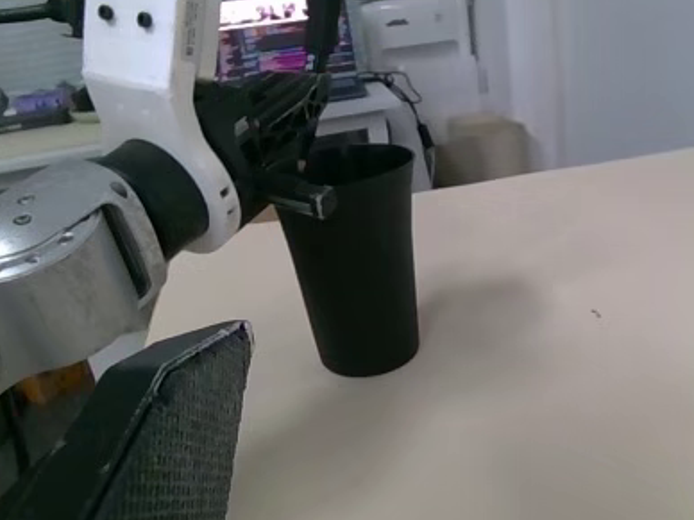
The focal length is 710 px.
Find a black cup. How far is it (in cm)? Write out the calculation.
Location: (349, 315)
Endpoints: (295, 263), (411, 259)
Apparent size = √((411 − 295)² + (263 − 259)²) = 116 px
Actual size ≈ 6.0 cm
Distance = focal length × actual size ÷ apparent size = 710 × 6.0 ÷ 116 = 36.7 cm
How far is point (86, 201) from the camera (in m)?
0.24
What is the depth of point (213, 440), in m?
0.08
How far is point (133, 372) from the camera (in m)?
0.07
